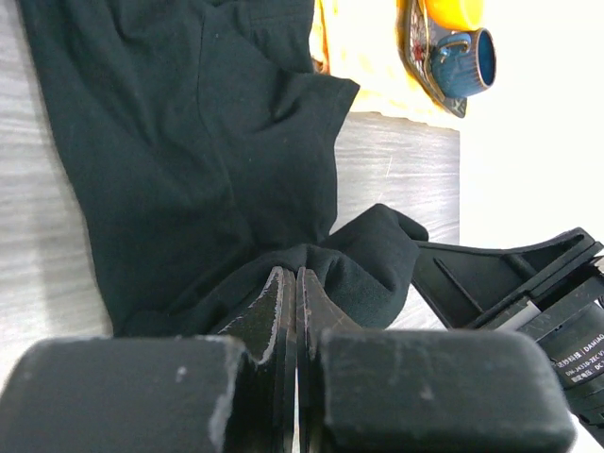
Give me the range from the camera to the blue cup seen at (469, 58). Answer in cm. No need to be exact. 46cm
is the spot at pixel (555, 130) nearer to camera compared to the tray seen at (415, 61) no
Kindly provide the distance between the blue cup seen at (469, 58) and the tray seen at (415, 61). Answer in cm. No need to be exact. 8cm
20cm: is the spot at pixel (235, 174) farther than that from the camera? yes
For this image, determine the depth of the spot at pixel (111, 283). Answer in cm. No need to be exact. 22cm
